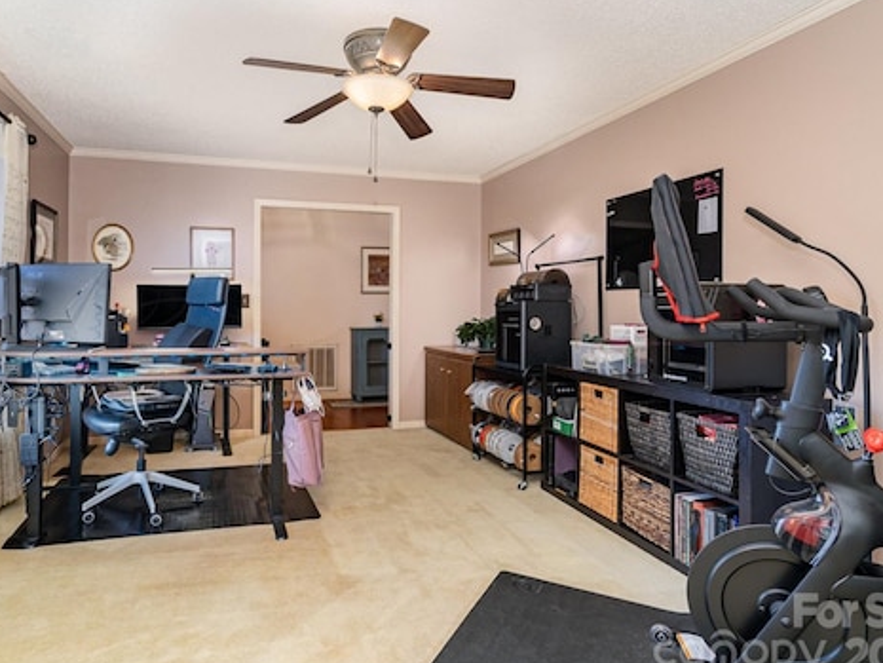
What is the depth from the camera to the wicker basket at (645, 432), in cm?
285.9
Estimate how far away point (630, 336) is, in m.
3.28
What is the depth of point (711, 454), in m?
2.53
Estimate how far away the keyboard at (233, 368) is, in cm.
313.1
